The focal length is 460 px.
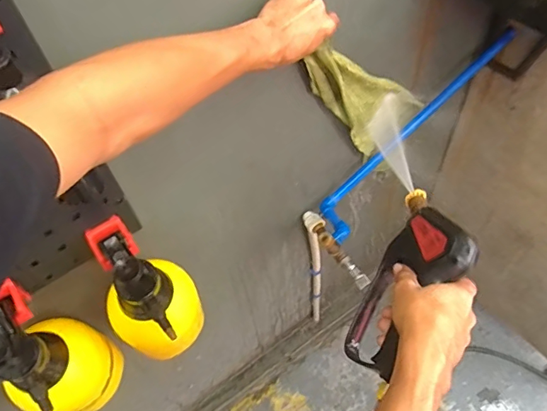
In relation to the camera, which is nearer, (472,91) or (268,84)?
(268,84)

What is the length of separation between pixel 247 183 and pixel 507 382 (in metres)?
1.191

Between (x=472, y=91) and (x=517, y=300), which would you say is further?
(x=517, y=300)

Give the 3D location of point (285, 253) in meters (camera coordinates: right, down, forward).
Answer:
(0.027, 0.112, 1.086)

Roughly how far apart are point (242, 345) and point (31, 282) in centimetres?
80.3

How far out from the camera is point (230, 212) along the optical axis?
843mm

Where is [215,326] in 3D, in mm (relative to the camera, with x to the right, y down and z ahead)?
(-143, 302, 1147)

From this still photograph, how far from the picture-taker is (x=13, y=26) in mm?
404

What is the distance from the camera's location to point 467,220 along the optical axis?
4.236ft

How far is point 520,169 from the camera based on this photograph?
109.2 centimetres

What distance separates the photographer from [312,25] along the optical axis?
0.542 meters

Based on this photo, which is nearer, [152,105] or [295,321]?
[152,105]

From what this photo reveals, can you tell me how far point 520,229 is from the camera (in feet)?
3.917

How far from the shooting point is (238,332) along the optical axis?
125.0 cm

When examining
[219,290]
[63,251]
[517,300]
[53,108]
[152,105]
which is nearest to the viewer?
[53,108]

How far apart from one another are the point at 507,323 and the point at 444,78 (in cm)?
88.5

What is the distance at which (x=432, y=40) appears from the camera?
0.881 m

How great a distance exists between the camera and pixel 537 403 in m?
1.422

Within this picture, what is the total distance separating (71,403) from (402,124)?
79.1 centimetres

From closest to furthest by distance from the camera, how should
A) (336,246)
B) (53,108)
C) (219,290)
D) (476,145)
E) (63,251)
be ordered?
1. (53,108)
2. (63,251)
3. (336,246)
4. (219,290)
5. (476,145)

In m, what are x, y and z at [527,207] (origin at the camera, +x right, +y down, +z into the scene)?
(0.627, 0.004, 1.137)

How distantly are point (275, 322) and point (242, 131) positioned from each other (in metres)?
0.825

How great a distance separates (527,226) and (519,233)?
37mm
